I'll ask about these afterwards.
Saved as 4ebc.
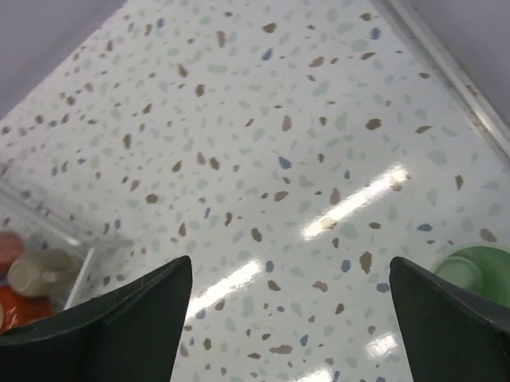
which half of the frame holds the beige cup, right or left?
left
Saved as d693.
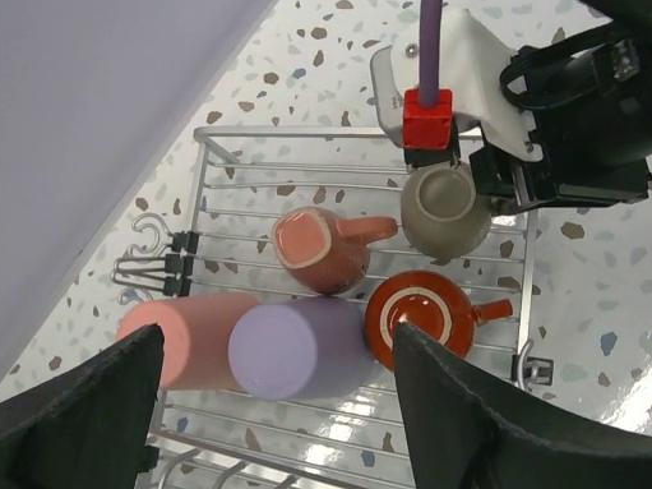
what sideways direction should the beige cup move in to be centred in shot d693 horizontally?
left
